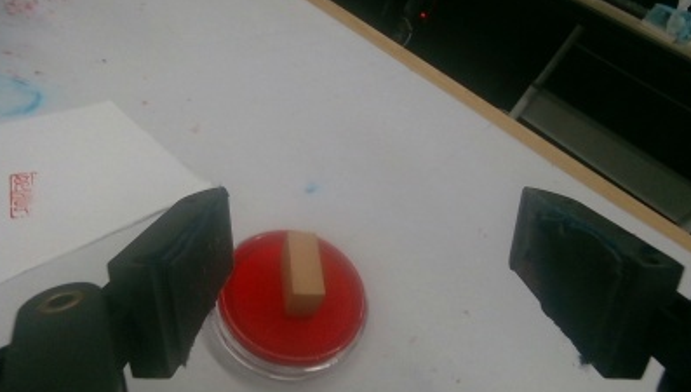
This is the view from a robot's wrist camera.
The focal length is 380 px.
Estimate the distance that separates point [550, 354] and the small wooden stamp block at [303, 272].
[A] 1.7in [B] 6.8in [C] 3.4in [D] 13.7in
[B] 6.8in
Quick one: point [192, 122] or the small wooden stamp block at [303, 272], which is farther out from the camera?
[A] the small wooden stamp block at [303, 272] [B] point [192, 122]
[B] point [192, 122]
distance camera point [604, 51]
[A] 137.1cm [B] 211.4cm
[A] 137.1cm
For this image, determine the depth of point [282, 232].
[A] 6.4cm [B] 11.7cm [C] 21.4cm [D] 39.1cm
[C] 21.4cm
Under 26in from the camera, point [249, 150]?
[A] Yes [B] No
[A] Yes
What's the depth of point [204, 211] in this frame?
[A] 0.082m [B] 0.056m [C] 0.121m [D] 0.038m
[A] 0.082m
